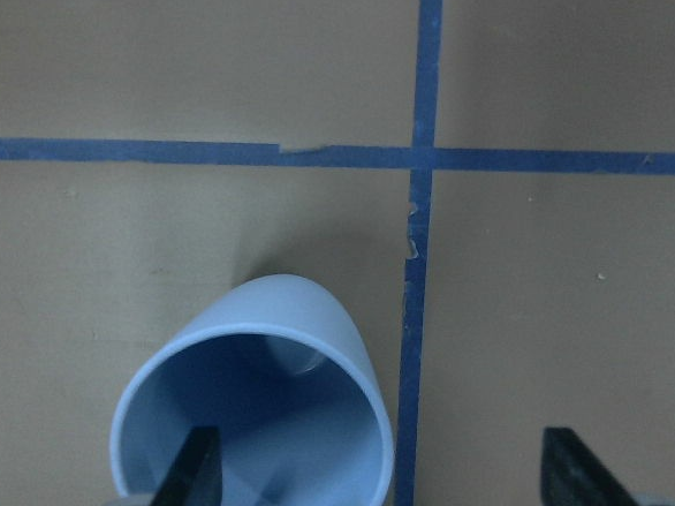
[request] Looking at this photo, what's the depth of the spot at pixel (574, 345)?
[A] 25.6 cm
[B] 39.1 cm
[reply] A
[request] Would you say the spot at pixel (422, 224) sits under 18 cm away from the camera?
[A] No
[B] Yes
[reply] A
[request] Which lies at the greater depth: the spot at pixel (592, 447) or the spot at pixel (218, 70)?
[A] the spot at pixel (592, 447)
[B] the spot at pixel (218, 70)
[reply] A
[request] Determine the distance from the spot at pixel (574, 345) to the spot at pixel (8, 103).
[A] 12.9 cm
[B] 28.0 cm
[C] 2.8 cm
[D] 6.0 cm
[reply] B
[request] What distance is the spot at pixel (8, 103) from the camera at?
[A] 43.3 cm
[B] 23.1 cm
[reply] B
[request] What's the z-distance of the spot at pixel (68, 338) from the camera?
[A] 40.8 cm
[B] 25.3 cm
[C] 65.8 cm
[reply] B
